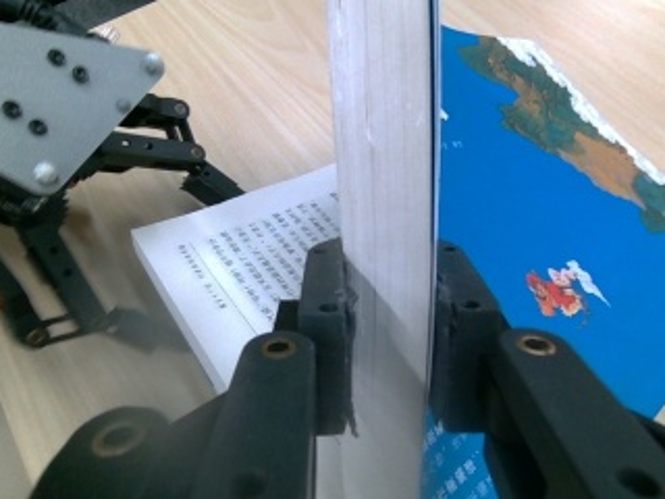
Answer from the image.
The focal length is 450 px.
Is pixel column 40, row 468 nearer than 0.3 m to the camera or not? Reply YES or NO.
Answer:
YES
Judging from the image, how far is pixel column 46, row 325 from the blue cover located at column 568, row 227?
Answer:
about 0.250 m
How far back from the lens is the blue cover located at column 568, row 227?
Answer:
about 0.241 m
Need to know the nearer one: pixel column 125, row 202 or pixel column 429, row 346.
Answer:
pixel column 429, row 346
What distance separates pixel column 142, row 121 from the camera?
Answer:
about 0.210 m
Pixel column 46, row 325 is how far from the camera?
Answer:
about 0.175 m
ok so pixel column 616, row 371 and pixel column 202, row 425, which one is further away from the camera in this shot
Answer:
pixel column 616, row 371
